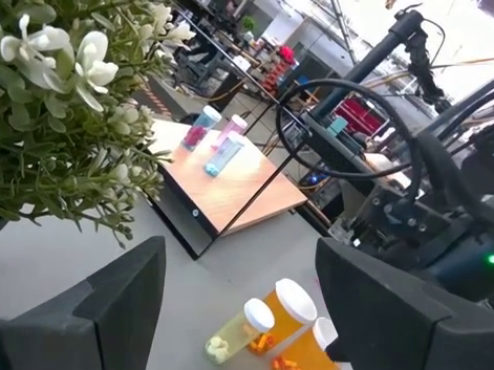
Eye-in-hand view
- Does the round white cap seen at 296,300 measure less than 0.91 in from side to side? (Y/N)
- N.
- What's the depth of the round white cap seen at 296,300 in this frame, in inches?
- About 11.7 in from the camera.
